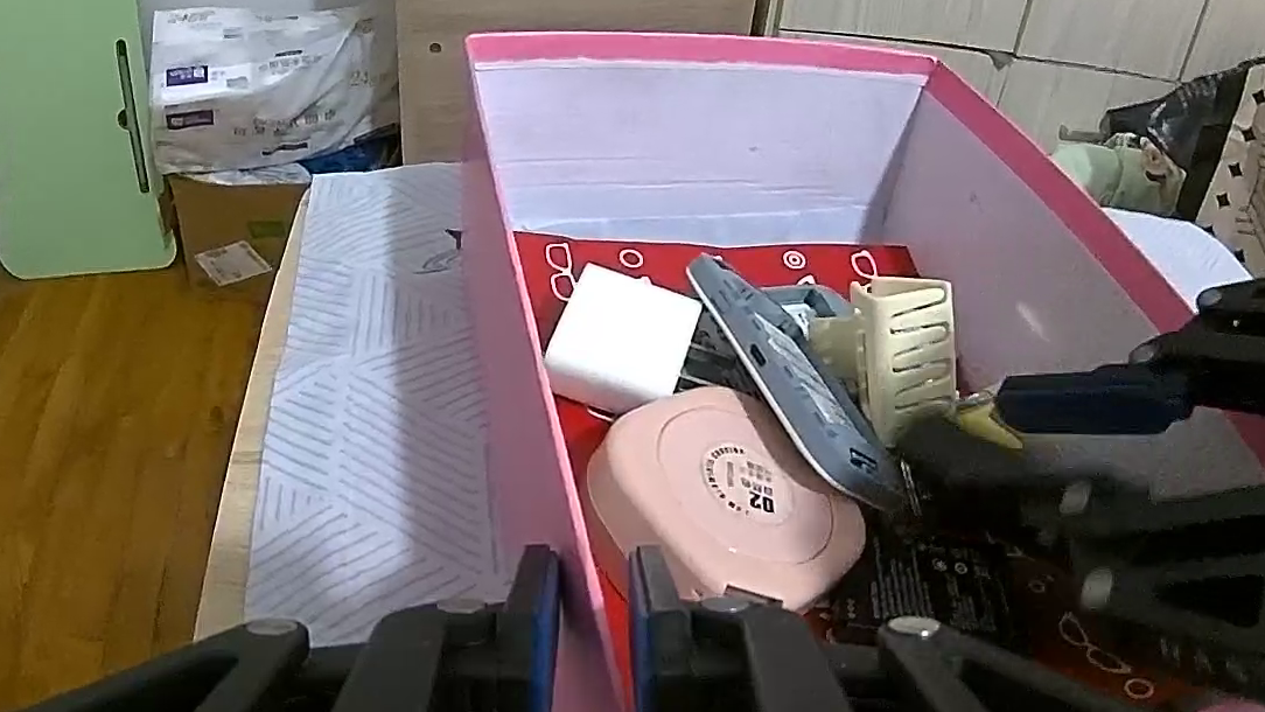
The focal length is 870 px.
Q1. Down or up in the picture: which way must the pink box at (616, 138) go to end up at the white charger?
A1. Down.

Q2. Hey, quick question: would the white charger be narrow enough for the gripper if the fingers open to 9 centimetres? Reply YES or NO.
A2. YES.

